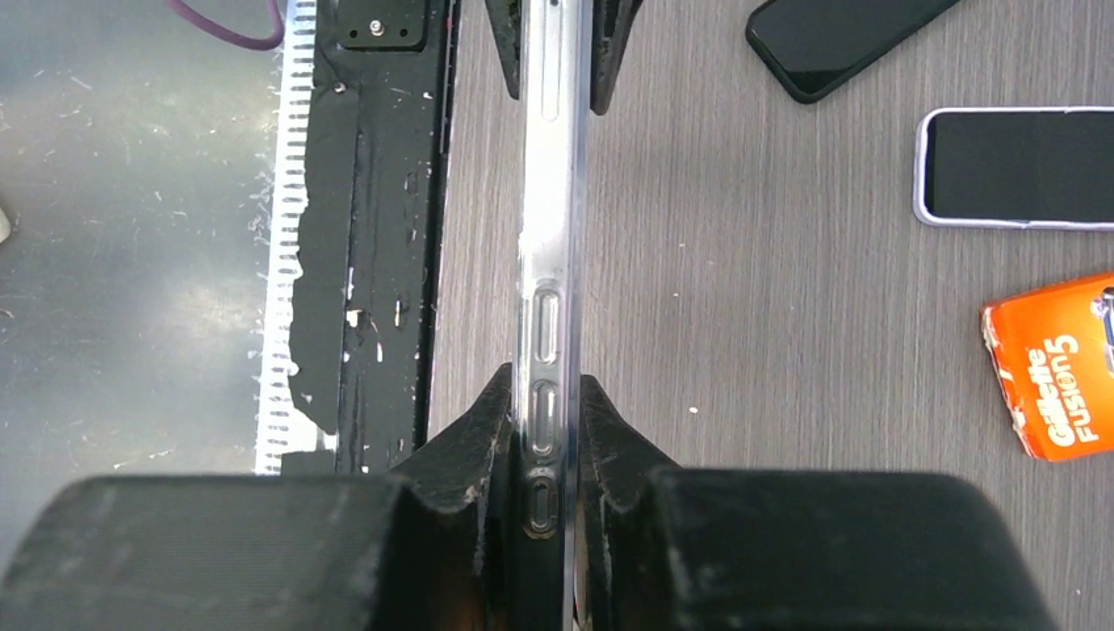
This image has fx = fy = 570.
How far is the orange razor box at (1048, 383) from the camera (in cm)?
34.5
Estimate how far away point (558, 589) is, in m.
0.091
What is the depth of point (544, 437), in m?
0.092
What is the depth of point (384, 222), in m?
0.429
